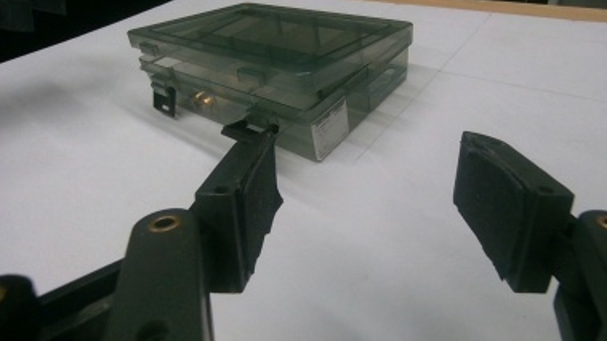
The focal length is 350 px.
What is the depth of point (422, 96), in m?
0.275
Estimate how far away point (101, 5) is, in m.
0.875
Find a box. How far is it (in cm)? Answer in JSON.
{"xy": [298, 69], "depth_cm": 19.8}
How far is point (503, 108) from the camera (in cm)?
25.1
